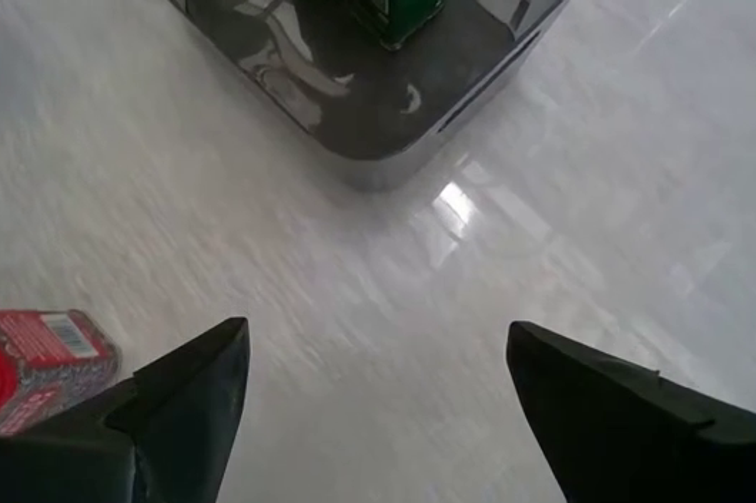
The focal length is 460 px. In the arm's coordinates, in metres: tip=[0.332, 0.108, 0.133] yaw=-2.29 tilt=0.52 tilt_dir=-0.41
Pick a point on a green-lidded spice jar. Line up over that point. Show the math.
Green-lidded spice jar: pixel (384, 22)
Spot straight below the gripper: (399, 328)
Error right in the image ≈ -0.003 m
Error up in the image ≈ 0.155 m
Image right, in the arm's axes = (cos(yaw), sin(yaw)) = (cos(-2.29), sin(-2.29)) = (-0.659, -0.752)
Image up, in the arm's axes = (-sin(yaw), cos(yaw)) = (0.752, -0.659)
Move = error right × image right + error up × image up = -0.003 × (-0.659, -0.752) + 0.155 × (0.752, -0.659) = (0.119, -0.100) m
Goal = tip + move = (0.332, 0.108) + (0.119, -0.100) = (0.451, 0.008) m
Distance to move = √(0.119² + (-0.100)²) = 0.155 m
Lined up before moving (within 0.02 m)? 0.155 ≥ 0.02, so no
